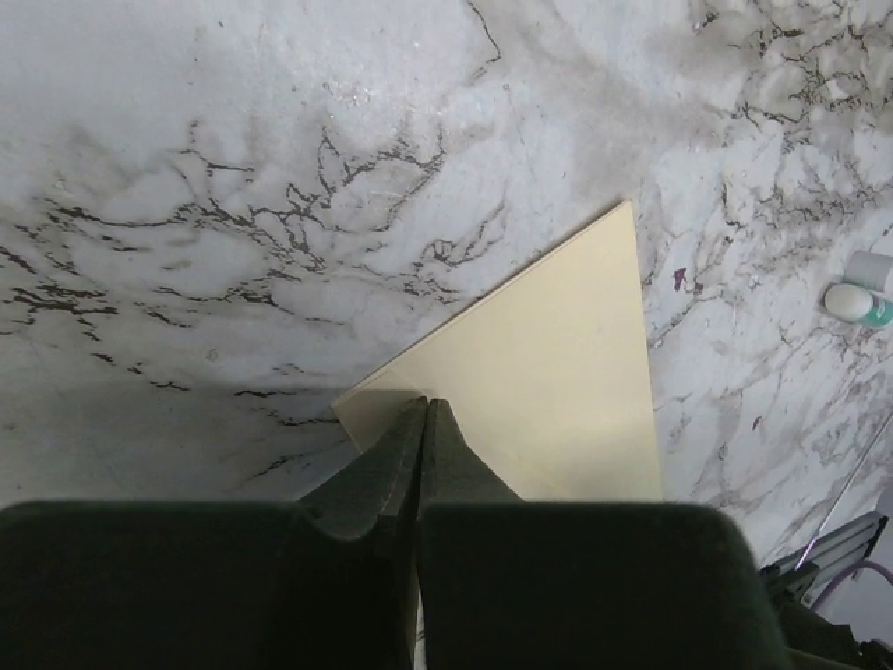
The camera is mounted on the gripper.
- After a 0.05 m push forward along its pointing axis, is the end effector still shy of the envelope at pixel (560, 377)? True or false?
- False
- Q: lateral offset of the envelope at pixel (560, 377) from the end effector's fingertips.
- Maybe 4.3 cm to the right.
